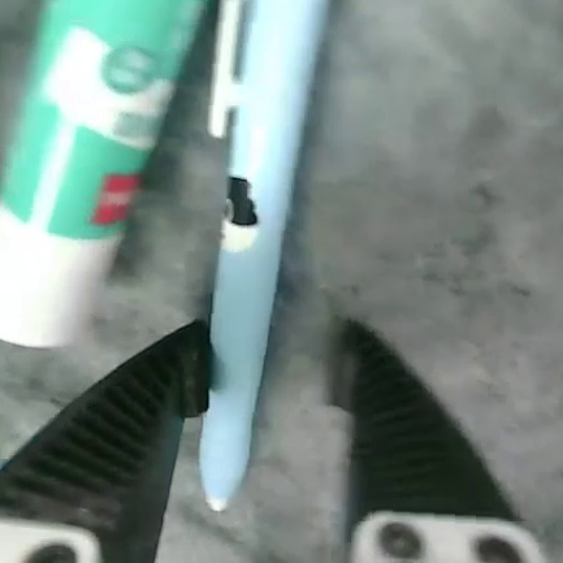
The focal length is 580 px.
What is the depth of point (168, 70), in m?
0.08
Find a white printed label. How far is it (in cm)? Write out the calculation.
Location: (100, 85)
Opposite edges: (52, 65), (164, 108)
Size in the image = √((164 - 52)² + (108 - 65)²) = 120 px
Real size ≈ 1.6 cm
Distance = focal length · real size / size in the image = 580 · 1.6 / 120 = 7.7 cm
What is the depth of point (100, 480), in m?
0.09
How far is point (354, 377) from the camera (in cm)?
10.8
